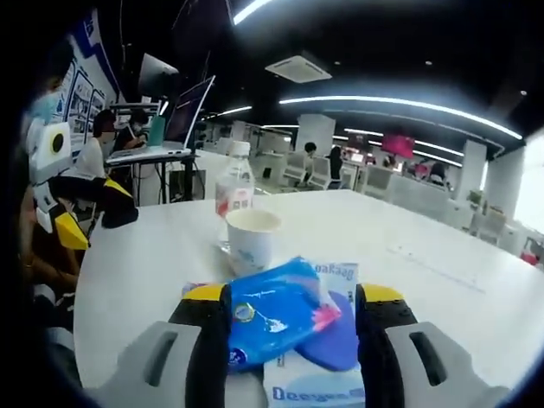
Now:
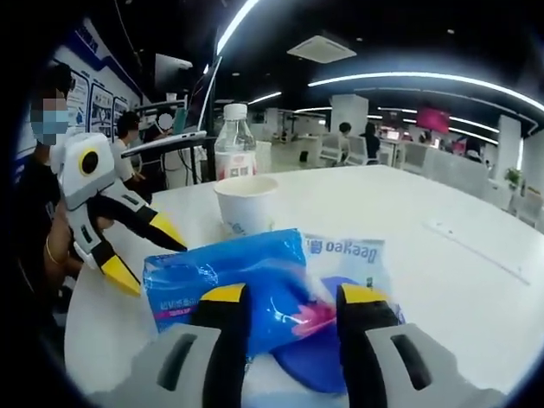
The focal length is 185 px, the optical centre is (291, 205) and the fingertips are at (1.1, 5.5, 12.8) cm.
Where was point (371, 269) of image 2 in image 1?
[350, 285]
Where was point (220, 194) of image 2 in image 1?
[231, 226]
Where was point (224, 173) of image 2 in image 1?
[227, 204]
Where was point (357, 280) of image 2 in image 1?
[341, 292]
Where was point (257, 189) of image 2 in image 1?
[265, 225]
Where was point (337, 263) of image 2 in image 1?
[324, 280]
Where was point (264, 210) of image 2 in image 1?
[271, 243]
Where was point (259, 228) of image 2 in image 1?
[267, 257]
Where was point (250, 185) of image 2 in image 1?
[257, 220]
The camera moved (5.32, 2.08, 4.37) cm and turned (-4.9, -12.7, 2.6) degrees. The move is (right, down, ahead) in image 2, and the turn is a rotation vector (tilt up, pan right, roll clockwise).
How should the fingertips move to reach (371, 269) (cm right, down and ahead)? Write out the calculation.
In image 1: (350, 285)
Lens distortion: noticeable, but triangulation still works here
With the camera's turn undone = (350, 285) rotated by (4.9, 12.7, -2.6) degrees = (400, 270)
Parallax in x = 400 - 371 = 29 px
Pixels from centre = 400 - 291 = 109 px
Depth = (focal length * move right - pixels from centre * move ahead) / parallax = (185 * 5.32 - 109 * 4.37) / 29 = (984.2 - 476.33) / 29 = 507.87 / 29 = 17.5 cm
Right of the camera ≈ 8.6 cm
Down from the camera ≈ 6.8 cm
From the fingertips = (right, down, depth) - fingertips = (8.6, 6.8, 17.5) - (1.1, 5.5, 12.8) = (7.5, 1.3, 4.7) cm
Between the fingers? no
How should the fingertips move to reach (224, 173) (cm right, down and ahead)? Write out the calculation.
In image 1: (227, 204)
Lens distortion: small
With the camera's turn undone = (227, 204) rotated by (4.9, 12.7, -2.6) degrees = (270, 190)
Parallax in x = 270 - 224 = 46 px
Pixels from centre = 270 - 291 = -21 px
Depth = (focal length * move right - pixels from centre * move ahead) / parallax = (185 * 5.32 - (-21) * 4.37) / 46 = (984.2 - (-91.77)) / 46 = 1075.97 / 46 = 23.4 cm
Right of the camera ≈ -9.0 cm
Down from the camera ≈ -4.4 cm
From the fingertips = (right, down, depth) - fingertips = (-9.0, -4.4, 23.4) - (1.1, 5.5, 12.8) = (-10.1, -9.9, 10.6) cm
Between the fingers? no
